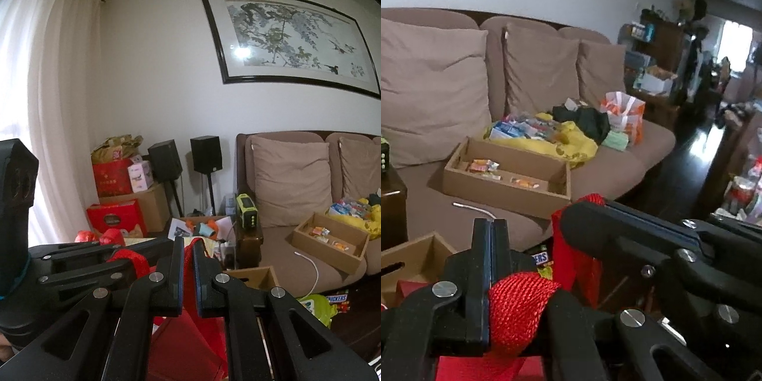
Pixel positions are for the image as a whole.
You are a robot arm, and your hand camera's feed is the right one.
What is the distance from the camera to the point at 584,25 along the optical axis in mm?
2013

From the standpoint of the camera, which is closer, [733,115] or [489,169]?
[489,169]

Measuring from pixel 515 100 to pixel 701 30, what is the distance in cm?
306.0

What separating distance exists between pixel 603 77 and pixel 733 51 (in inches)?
144.33

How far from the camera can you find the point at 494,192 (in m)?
0.850

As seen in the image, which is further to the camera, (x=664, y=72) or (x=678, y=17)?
(x=678, y=17)

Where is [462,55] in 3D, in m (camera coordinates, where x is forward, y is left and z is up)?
(1.025, 0.396, 0.509)

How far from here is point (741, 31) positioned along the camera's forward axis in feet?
12.833

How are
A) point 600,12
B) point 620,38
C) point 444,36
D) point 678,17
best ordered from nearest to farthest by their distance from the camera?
point 444,36, point 600,12, point 620,38, point 678,17

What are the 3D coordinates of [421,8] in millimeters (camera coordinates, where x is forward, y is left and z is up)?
(944, 556, 713)

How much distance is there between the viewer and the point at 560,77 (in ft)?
4.962

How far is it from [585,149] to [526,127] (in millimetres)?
239

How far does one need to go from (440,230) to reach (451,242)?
0.157 ft

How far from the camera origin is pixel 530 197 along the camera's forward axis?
0.864 meters

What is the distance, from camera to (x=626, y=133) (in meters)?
1.491

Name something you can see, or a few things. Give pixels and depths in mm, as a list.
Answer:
- open cardboard box (402, 262): 559 mm
- brown sofa (442, 192): 856 mm

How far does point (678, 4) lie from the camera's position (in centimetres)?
329.3

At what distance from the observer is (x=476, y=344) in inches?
2.66
